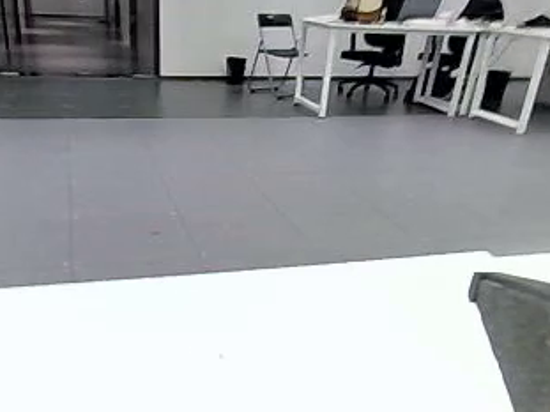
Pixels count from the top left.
Q1. Give me the depth of the spot at <223, 398>. Use millimeters. Digits only.
A1. 309

Q2. From the camera's point of view, which is nearer: the spot at <223, 290> or the spot at <160, 398>?
A2. spot at <160, 398>

Q3. Along the viewing direction, how far away is the spot at <312, 377>, in millimeters? Digits only.
A3. 338

Q4. Estimate the distance that separates the spot at <358, 407> and the spot at <223, 398>. Use millimeters. Digits only.
A4. 80

Q5. The spot at <273, 290> closer than 650 mm to the lens?
A5. Yes

Q6. I'm trying to figure out if the spot at <324, 280> or the spot at <358, 407> is closer to the camera. Which?
A6. spot at <358, 407>

Q7. Please estimate how far the spot at <160, 398> lies from the spot at <312, 377>. Use millimeters. Digits only.
A7. 98

